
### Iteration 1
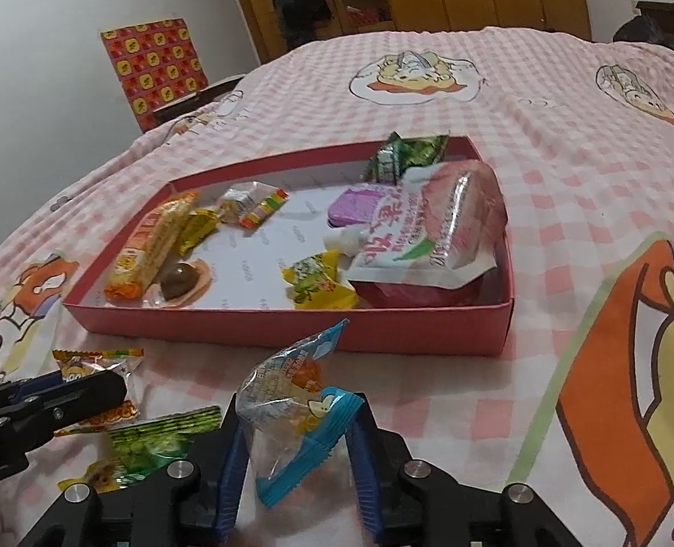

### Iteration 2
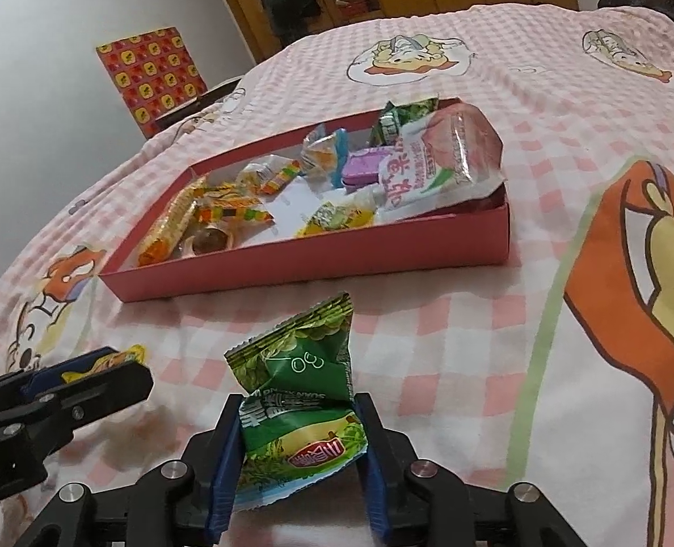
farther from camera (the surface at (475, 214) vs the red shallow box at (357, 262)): the red shallow box at (357, 262)
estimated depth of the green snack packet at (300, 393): 4.2 inches
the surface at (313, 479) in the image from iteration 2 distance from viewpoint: 3.5 inches
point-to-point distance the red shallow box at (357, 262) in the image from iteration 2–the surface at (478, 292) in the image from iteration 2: 2.3 inches
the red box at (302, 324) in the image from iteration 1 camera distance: 5.5 inches
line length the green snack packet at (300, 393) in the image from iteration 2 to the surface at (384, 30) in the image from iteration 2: 37.8 inches
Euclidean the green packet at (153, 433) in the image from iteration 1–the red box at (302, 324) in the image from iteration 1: 3.2 inches
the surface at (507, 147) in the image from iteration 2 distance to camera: 8.9 inches
